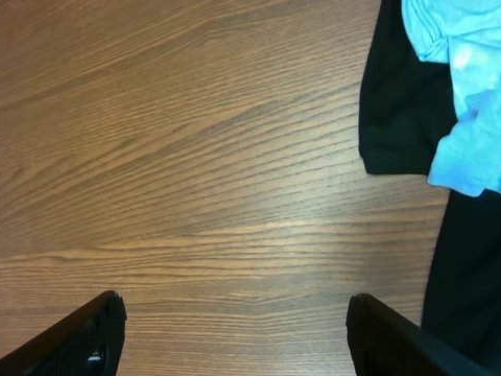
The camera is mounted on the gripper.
**Question:** Does reaching the black fabric at [406, 108] mean moving the hand left or right?
**Answer:** right

**Question:** gap between jaw tips and the black cloth at [499, 290] (millimeters)? A rough figure will do.
**Answer:** 279 mm

**Question:** How far in front of the tool tip does the black fabric at [406, 108] sit along the tool axis, ignoring sideways offset (millimeters)? A rough figure will do.
**Answer:** 217 mm

